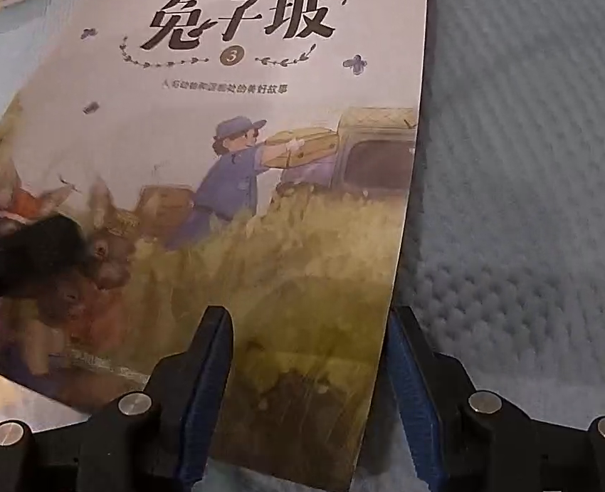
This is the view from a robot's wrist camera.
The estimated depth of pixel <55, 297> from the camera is 134 mm.
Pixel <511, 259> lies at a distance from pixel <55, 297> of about 141 mm.
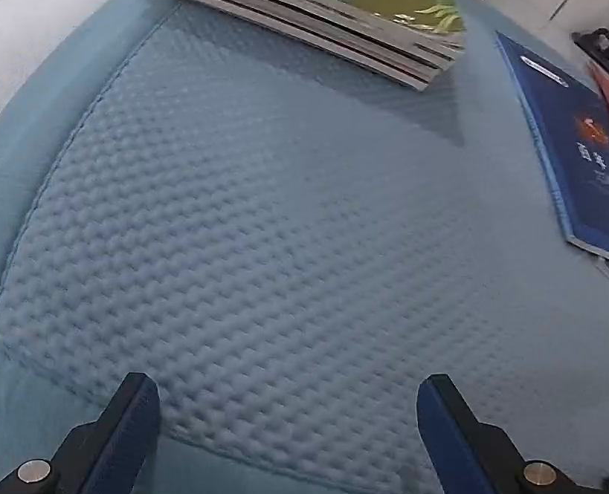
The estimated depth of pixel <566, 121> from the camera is 303 mm.
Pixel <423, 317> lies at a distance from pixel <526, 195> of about 117 mm.
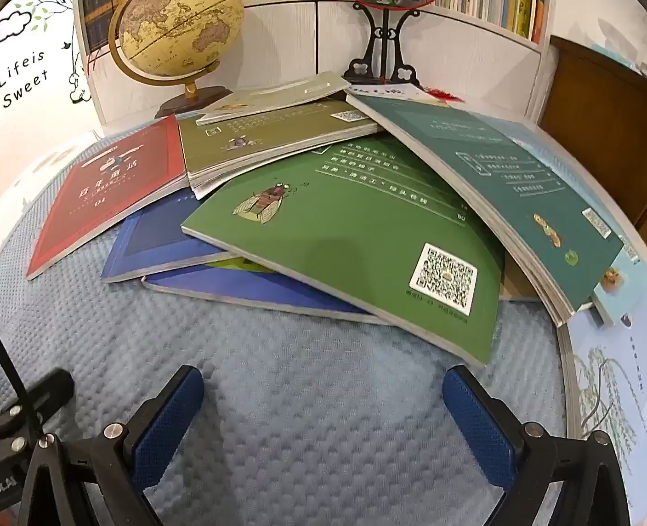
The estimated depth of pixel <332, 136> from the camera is 184 mm.
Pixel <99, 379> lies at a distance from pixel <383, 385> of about 116 mm.
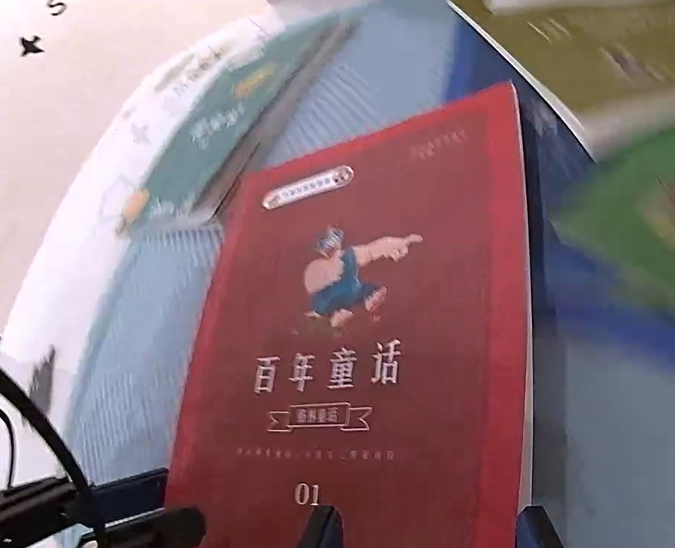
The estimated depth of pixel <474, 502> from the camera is 116 mm.
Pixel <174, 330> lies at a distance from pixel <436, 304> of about 161 mm.
